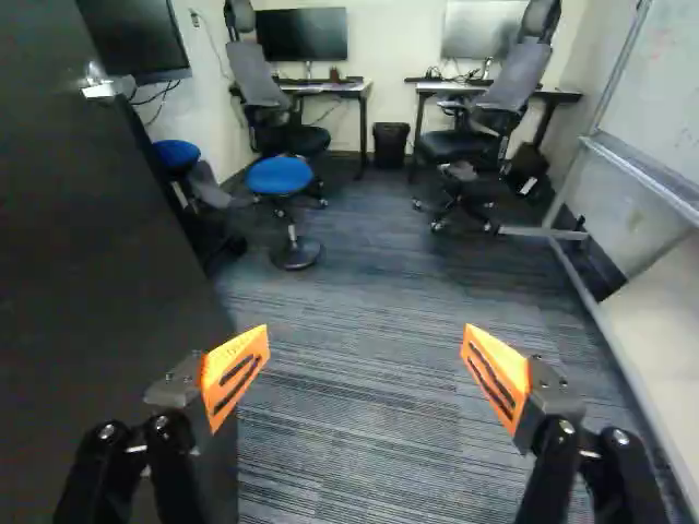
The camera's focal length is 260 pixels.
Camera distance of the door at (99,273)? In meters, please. about 0.48 metres
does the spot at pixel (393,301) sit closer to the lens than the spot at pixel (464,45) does yes
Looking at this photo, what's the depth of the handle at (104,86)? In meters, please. about 0.49 metres
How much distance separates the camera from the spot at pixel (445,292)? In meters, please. about 1.43 metres
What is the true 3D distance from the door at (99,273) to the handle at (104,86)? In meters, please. about 0.37 metres
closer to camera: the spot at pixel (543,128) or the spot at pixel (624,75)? the spot at pixel (624,75)
